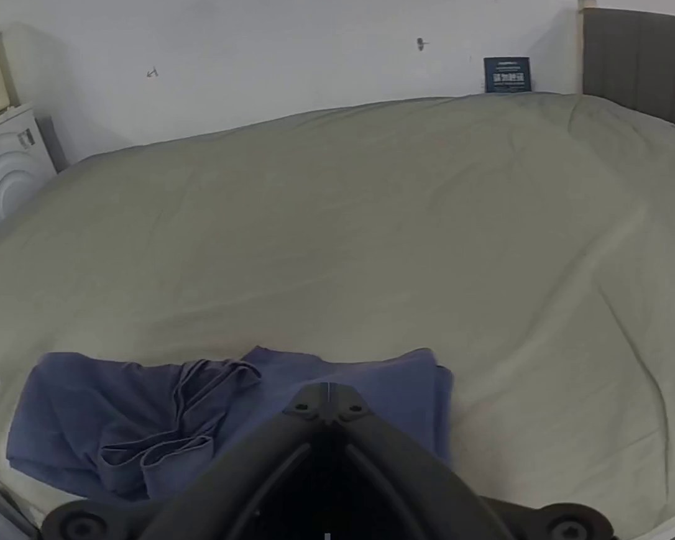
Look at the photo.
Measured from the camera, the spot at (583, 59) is 86.3 cm away.
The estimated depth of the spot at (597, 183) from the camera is 45.9 cm.
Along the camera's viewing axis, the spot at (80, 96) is 110.6 cm out.
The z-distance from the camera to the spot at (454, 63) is 101.6 cm.
